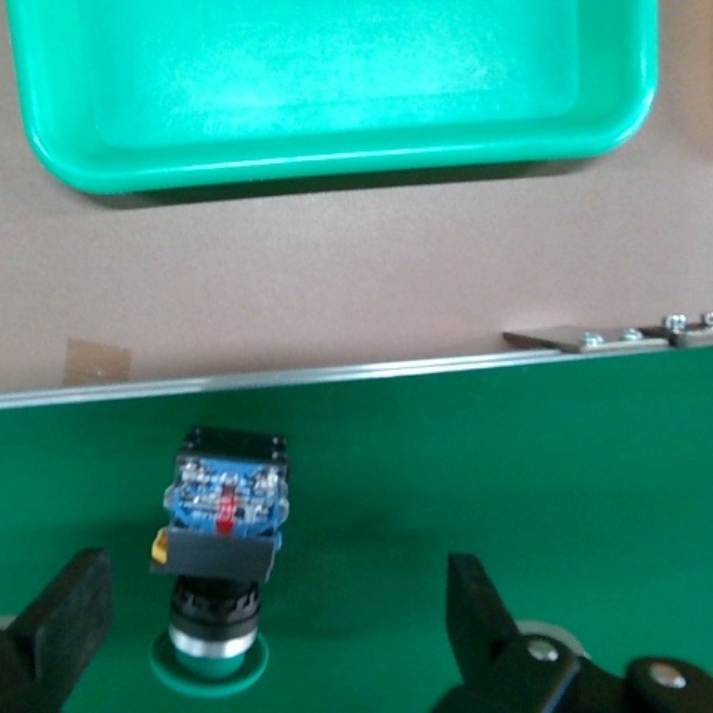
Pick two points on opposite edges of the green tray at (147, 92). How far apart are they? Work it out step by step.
Physical size ≈ 25.1 cm
Opposite edges: (21, 96), (652, 96)
Apparent size = 652 - 21 = 631 px
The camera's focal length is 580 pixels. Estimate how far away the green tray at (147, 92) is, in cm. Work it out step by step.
Depth = focal length · physical size / apparent size = 580 · 25.1 / 631 = 23.1 cm
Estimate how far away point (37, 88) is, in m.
0.22
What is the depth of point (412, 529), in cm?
20.4
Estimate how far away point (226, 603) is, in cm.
16.3
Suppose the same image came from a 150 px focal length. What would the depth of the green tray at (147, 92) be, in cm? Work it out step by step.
Depth = focal length · physical size / apparent size = 150 · 25.1 / 631 = 6.0 cm
